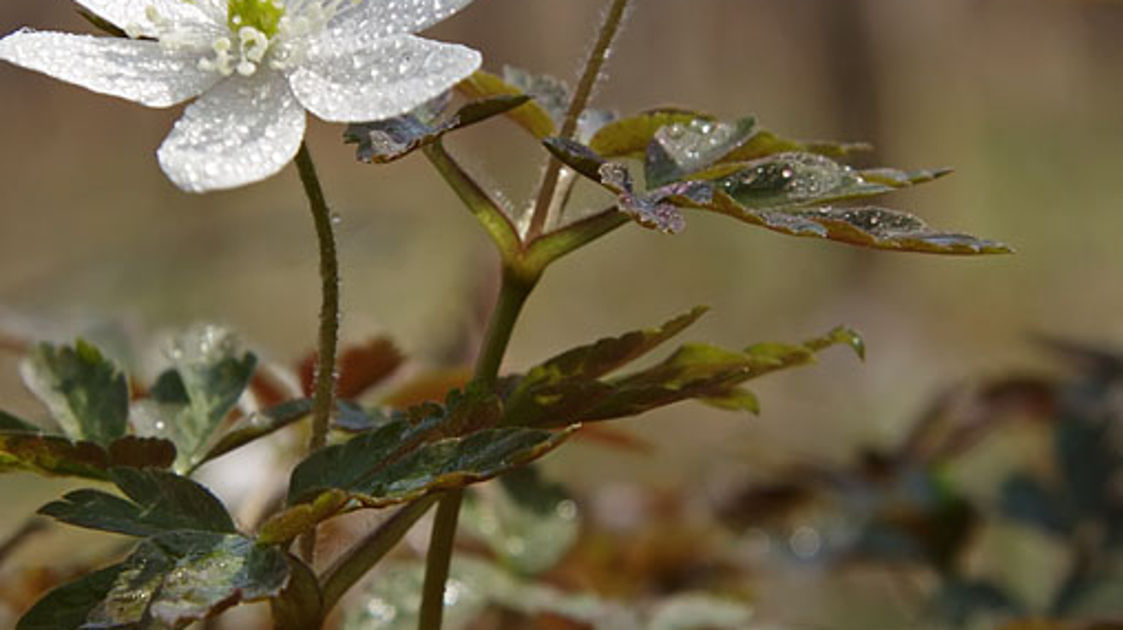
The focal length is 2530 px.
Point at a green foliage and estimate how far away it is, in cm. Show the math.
Pixel: (754, 182)
Edges: (547, 142), (1002, 248)
Apparent span = √((1002 − 547)² + (248 − 142)²) = 467 px
True span ≈ 3.2 cm
Depth = focal length × true span ÷ apparent span = 2530 × 3.2 ÷ 467 = 17.3 cm
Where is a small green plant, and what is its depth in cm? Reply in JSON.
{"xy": [399, 98], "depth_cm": 16.4}
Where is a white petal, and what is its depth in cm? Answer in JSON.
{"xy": [109, 65], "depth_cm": 17.3}
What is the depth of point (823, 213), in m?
0.171
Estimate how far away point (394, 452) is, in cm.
16.8
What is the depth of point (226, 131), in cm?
17.0
